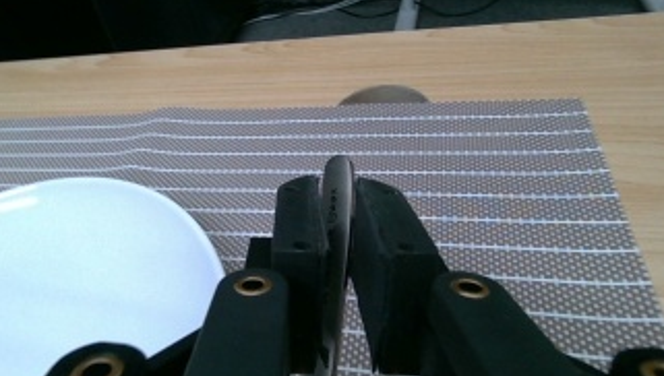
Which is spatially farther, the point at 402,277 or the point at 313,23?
the point at 313,23

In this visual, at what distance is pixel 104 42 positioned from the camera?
124.1 cm

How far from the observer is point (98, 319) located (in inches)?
6.47

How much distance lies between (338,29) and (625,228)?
1.55 m

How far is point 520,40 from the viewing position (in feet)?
0.86

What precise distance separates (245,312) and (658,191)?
0.580ft

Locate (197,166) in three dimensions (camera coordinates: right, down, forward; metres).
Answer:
(-0.069, -0.011, 0.226)

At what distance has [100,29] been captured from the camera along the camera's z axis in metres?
1.22

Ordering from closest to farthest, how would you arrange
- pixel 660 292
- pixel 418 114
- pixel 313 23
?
pixel 660 292 < pixel 418 114 < pixel 313 23

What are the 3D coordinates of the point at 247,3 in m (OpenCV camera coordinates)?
(-0.327, -0.712, 1.699)

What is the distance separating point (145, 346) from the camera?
0.15m

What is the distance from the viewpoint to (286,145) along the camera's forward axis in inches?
8.92

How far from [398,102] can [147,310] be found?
0.16m

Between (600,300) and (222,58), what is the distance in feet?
0.83

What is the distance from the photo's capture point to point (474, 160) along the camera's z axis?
201 mm

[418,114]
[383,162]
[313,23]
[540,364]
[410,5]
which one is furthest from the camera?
[313,23]

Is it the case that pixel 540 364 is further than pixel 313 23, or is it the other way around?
pixel 313 23

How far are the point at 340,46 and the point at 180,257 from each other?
18.0 centimetres

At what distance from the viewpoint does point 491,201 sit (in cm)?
18.4

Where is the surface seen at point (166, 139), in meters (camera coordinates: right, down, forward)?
(-0.093, -0.027, 0.246)

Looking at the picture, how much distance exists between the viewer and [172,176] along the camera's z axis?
0.729ft

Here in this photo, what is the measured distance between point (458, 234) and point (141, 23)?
1392mm

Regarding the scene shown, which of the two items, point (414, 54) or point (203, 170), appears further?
point (414, 54)
